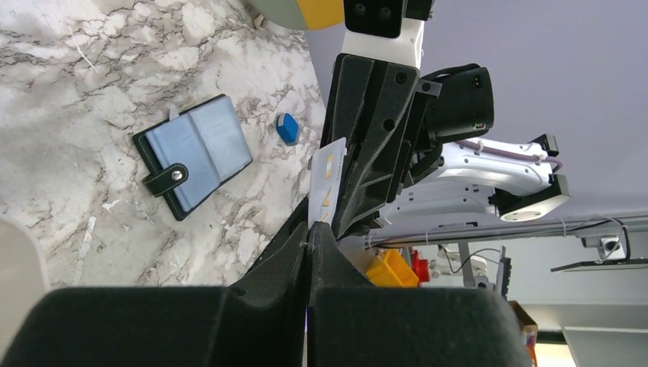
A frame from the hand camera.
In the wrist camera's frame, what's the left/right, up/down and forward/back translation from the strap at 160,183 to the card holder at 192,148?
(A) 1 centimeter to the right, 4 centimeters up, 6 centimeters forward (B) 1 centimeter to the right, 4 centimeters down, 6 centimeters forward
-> A
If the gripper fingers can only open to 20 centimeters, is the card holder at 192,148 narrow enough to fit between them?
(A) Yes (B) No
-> A
